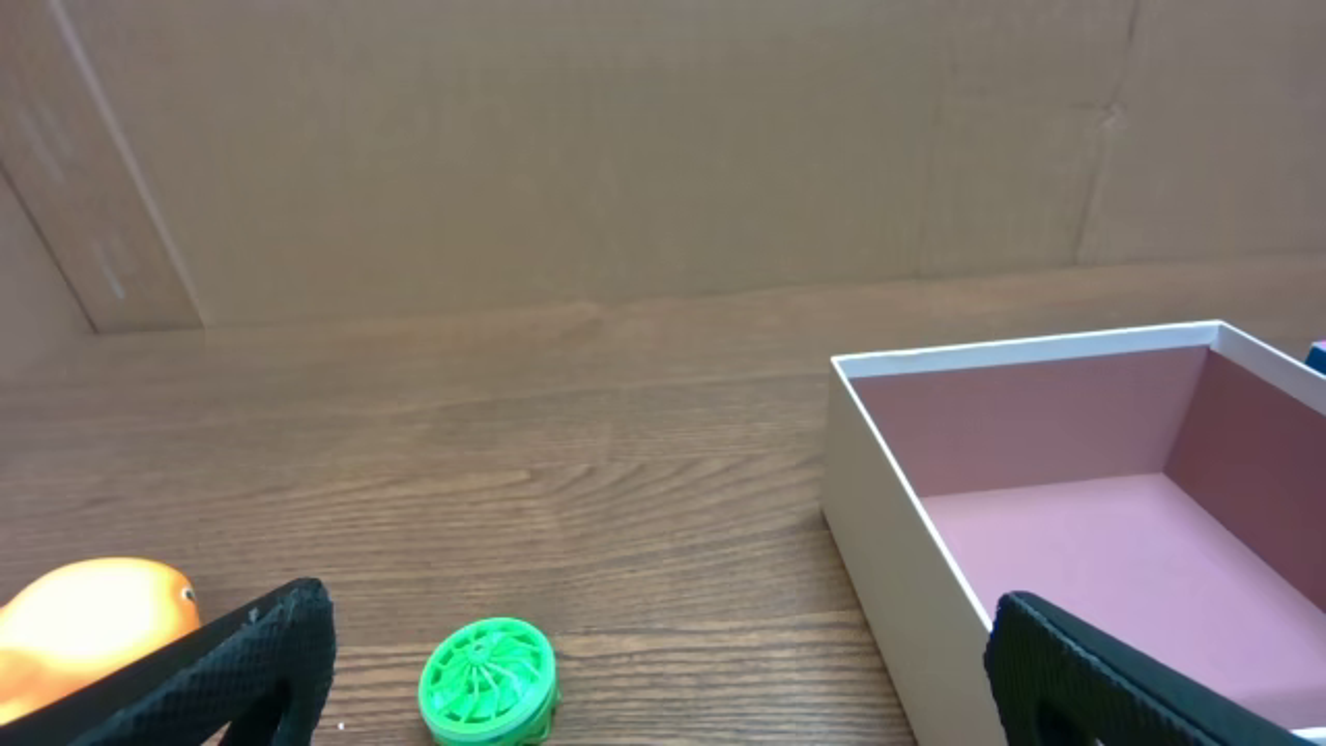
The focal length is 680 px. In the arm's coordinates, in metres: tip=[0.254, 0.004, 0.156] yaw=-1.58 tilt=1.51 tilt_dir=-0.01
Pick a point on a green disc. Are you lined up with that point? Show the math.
Green disc: at (489, 672)
Going straight down, the gripper lands: below the picture
Error right in the picture ≈ -0.073 m
Error up in the picture ≈ 0.096 m
Picture right, in the arm's axes = (cos(yaw), sin(yaw)) = (cos(-1.58), sin(-1.58)) = (-0.009, -1.000)
Picture up, in the arm's axes = (-sin(yaw), cos(yaw)) = (1.000, -0.009)
Move = error right × picture right + error up × picture up = -0.073 × (-0.009, -1.000) + 0.096 × (1.000, -0.009) = (0.097, 0.072) m
New position = tip + move = (0.254, 0.004) + (0.097, 0.072) = (0.351, 0.076) m
Length of the move = √(0.097² + 0.072²) = 0.121 m
Lined up (within 0.02 m)? 0.121 ≥ 0.02, so no
